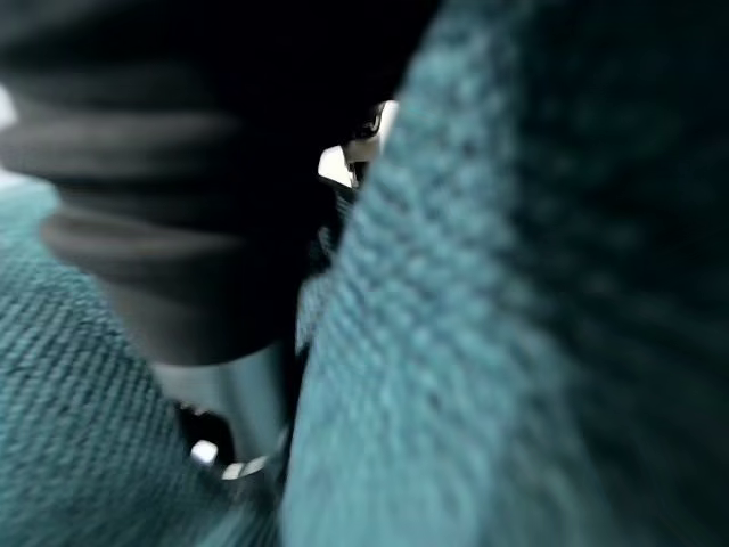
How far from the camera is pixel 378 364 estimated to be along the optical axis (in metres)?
0.063

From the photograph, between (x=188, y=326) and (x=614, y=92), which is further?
(x=188, y=326)

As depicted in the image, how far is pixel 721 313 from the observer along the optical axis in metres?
0.037

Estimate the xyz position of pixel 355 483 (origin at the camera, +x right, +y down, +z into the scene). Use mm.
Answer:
(1, 33, 62)

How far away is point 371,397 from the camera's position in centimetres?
6.4

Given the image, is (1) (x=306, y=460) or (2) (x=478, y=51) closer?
(2) (x=478, y=51)

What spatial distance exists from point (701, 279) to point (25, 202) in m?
0.141

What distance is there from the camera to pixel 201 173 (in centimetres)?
6.7

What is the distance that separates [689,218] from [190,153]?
0.073 metres

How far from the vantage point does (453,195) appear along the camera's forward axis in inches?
2.22

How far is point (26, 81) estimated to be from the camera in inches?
2.32

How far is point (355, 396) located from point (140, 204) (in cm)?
5.6

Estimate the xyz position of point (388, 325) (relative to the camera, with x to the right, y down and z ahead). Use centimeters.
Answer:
(0.7, 0.6, 6.2)

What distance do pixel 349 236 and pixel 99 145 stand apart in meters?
0.048

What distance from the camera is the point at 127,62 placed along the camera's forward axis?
54mm

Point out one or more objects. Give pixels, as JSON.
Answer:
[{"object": "cloth", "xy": [513, 285]}, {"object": "cover", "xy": [63, 331]}]

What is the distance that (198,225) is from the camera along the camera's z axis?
0.067 metres
